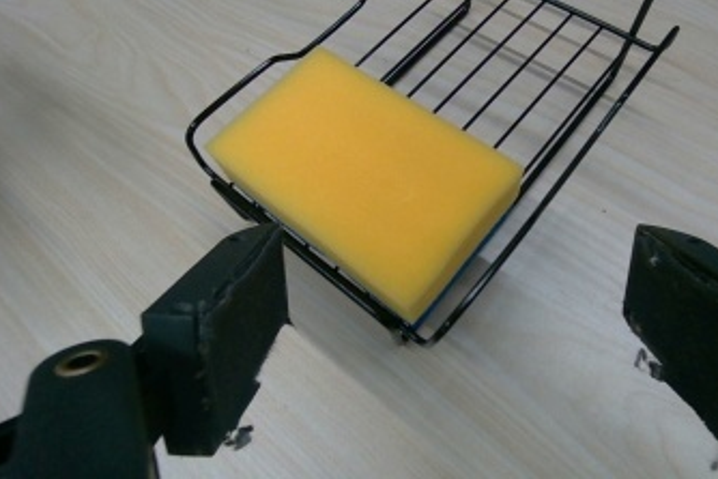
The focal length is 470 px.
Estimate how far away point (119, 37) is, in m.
0.33
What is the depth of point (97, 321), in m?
0.23
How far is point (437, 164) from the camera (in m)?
0.18
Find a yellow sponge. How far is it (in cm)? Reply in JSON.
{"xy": [368, 177], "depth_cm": 17.9}
